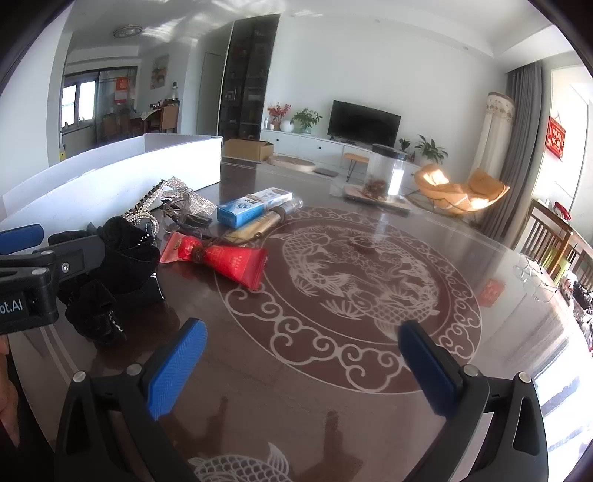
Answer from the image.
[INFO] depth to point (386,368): 164 millimetres
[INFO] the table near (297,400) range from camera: 135 millimetres
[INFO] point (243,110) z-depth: 2788 millimetres
